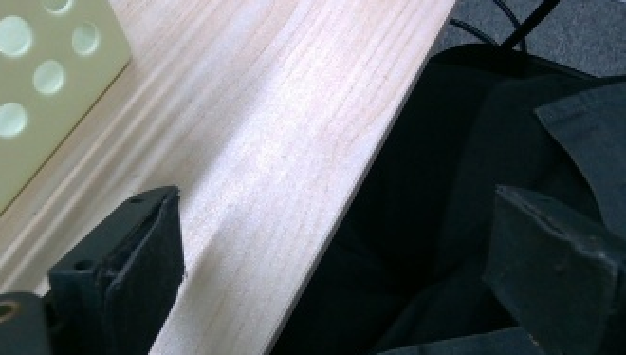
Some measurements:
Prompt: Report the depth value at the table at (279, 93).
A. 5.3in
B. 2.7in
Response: A

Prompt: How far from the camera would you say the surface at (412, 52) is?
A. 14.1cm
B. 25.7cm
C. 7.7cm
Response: A

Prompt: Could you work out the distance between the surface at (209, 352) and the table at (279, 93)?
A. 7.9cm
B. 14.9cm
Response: A

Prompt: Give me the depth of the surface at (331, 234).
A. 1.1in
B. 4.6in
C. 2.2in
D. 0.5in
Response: B

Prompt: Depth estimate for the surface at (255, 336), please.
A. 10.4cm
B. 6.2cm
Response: A

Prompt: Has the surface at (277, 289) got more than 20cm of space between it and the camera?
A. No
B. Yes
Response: A

